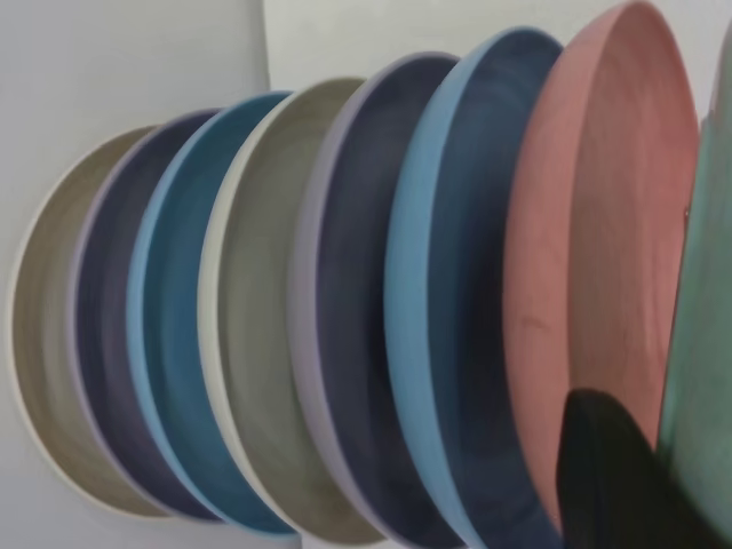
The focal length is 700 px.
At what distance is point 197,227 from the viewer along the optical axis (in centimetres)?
27.1

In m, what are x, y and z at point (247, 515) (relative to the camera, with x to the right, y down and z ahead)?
(-0.049, 0.090, 0.272)

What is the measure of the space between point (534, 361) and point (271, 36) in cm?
36.6

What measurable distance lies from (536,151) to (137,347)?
0.152 meters

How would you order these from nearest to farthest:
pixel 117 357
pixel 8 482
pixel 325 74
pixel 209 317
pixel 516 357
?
pixel 516 357 → pixel 209 317 → pixel 117 357 → pixel 8 482 → pixel 325 74

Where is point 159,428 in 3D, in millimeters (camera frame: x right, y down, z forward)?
(-76, 52, 252)

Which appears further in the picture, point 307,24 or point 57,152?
point 307,24

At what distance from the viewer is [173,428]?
0.256m

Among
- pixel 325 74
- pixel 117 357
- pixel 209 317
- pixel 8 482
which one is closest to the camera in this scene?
pixel 209 317

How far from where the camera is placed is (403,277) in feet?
0.623

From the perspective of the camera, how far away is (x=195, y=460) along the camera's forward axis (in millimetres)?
261

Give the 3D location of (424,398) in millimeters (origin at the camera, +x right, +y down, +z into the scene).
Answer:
(14, 31, 190)

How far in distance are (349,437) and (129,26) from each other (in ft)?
1.021

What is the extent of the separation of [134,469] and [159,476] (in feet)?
0.037

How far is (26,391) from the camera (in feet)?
0.974

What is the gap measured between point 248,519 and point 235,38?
321mm

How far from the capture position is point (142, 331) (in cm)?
24.5

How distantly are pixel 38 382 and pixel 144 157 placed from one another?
0.352 feet

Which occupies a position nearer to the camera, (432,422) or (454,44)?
(432,422)

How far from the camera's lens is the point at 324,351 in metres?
0.206

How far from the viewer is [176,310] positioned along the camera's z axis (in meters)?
0.261

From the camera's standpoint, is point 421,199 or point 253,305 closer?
point 421,199

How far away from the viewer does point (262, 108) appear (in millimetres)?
299
